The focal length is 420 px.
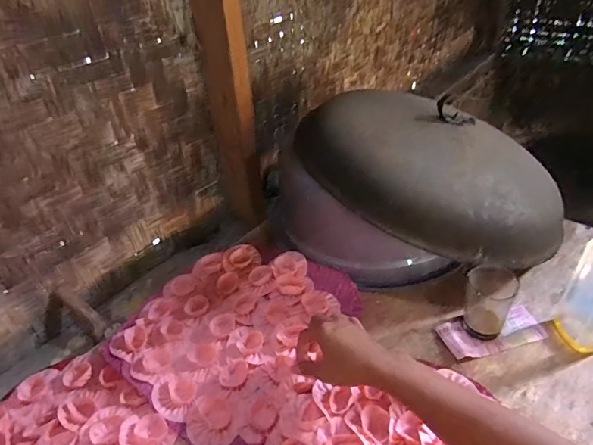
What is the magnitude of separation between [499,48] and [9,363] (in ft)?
6.324

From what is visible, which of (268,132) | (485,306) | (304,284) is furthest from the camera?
(268,132)

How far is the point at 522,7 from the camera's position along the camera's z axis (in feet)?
5.402

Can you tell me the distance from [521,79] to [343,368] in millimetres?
1745

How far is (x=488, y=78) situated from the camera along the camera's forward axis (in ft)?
5.180

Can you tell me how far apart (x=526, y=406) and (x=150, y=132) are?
0.758 metres

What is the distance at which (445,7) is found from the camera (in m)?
1.466

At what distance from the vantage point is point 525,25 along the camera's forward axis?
1.668 meters

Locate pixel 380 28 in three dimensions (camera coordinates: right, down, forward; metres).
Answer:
(0.235, -0.545, 1.186)

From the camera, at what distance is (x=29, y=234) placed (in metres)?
0.720

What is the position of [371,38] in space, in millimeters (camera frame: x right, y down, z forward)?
(209, -513, 1180)

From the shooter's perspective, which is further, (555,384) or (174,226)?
(174,226)

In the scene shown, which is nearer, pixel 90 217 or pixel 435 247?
pixel 435 247

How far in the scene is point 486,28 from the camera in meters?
1.719

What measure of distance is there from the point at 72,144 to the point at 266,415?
545mm

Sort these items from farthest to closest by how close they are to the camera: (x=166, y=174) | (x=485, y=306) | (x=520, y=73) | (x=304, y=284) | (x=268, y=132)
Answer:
(x=520, y=73) > (x=268, y=132) > (x=166, y=174) > (x=304, y=284) > (x=485, y=306)

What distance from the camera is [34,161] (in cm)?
68.6

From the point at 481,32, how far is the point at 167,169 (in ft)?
4.885

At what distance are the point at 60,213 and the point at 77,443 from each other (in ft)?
1.258

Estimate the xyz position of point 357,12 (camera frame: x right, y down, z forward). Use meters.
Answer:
(0.159, -0.547, 1.099)

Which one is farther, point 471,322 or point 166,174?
point 166,174

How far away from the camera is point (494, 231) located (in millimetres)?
610

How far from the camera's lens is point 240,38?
0.743 metres
